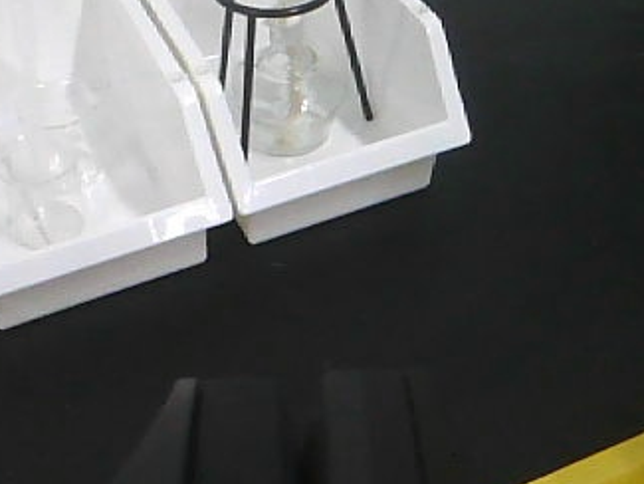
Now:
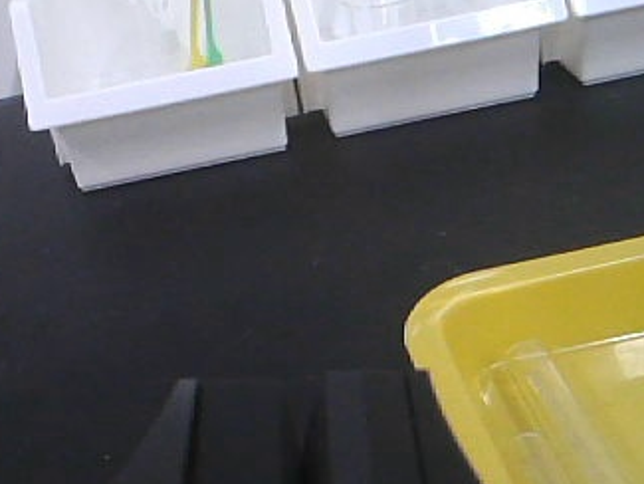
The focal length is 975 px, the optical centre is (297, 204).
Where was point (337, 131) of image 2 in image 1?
[1, 325]
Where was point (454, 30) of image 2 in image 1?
[119, 243]
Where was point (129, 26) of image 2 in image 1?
out of view
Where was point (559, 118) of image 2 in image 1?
[228, 300]
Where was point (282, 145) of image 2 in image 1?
out of view
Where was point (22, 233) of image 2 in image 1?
out of view
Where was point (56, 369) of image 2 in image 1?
out of view
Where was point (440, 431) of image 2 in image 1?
on the gripper
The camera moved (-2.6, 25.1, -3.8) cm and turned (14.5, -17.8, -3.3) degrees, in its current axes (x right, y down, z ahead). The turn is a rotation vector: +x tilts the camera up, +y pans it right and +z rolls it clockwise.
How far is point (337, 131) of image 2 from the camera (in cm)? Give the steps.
Same point in image 1: (1, 325)
Lens distortion: small
Without the rotation = (1, 325) rotated by (-14.5, 17.8, 3.3) degrees = (292, 570)
Shift in y = 570 − 131 = 439 px
Pixels from centre = 570 − 204 = 366 px
Depth = (focal length × move down − pixels from centre × move ahead) / shift = (975 × 25.1 − 366 × (-3.8)) / 439 = (24472.5 − (-1390.8)) / 439 = 25863.3 / 439 = 58.9 cm
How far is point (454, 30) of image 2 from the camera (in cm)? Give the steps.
Same point in image 1: (119, 243)
Lens distortion: small
Without the rotation = (119, 243) rotated by (-14.5, 17.8, 3.3) degrees = (416, 497)
Shift in y = 497 − 30 = 467 px
Pixels from centre = 497 − 204 = 293 px
Depth = (focal length × move down − pixels from centre × move ahead) / shift = (975 × 25.1 − 293 × (-3.8)) / 467 = (24472.5 − (-1113.4)) / 467 = 25585.9 / 467 = 54.8 cm
